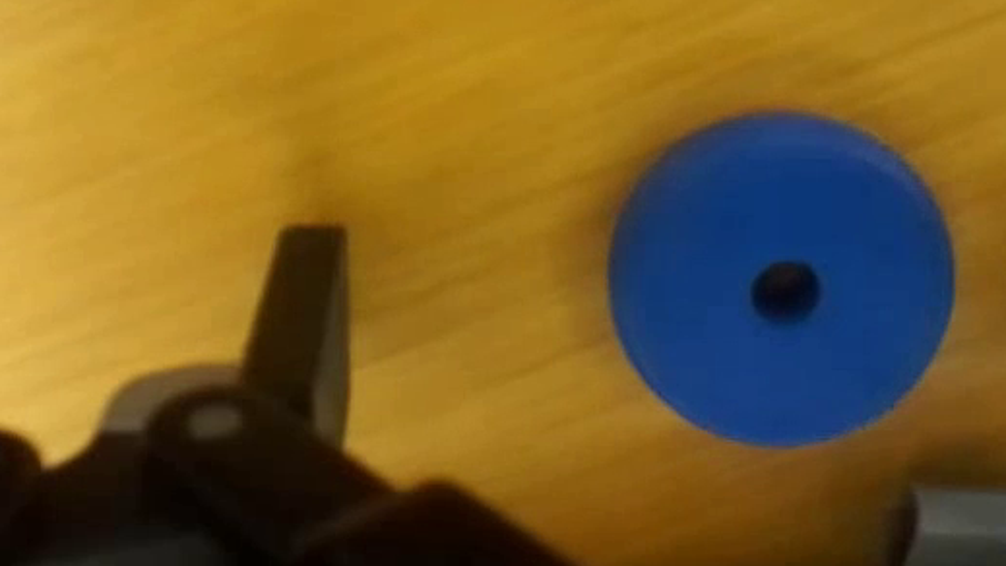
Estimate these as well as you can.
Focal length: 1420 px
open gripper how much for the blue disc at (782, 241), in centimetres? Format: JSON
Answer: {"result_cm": 3.5}
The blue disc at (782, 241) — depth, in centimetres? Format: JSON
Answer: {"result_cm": 14.7}
